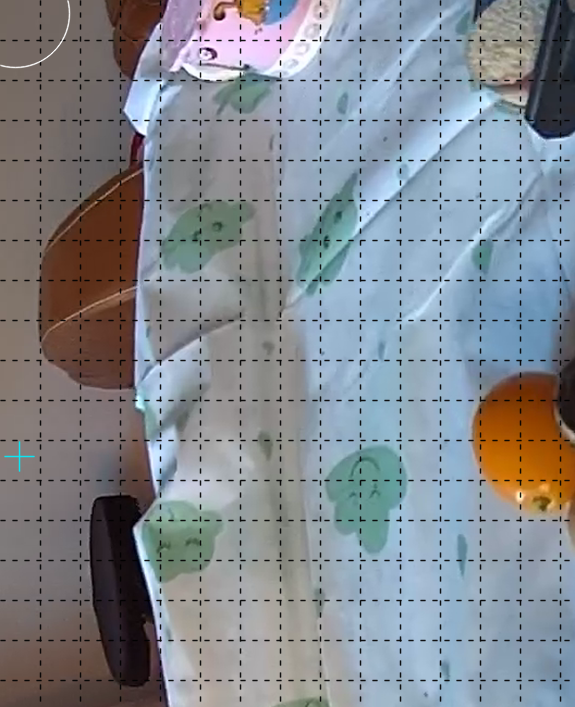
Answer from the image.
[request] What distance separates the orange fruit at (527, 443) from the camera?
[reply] roughly 15.5cm
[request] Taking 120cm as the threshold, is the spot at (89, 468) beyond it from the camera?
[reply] yes
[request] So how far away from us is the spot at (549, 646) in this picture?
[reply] roughly 17.1cm
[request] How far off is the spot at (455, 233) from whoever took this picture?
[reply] roughly 23.1cm
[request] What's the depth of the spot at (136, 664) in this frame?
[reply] roughly 182.6cm
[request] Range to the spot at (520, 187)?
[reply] roughly 20.4cm
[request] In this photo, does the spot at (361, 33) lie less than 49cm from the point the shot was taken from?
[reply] yes
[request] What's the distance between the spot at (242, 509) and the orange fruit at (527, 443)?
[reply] roughly 20.6cm
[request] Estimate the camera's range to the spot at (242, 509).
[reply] roughly 33.5cm
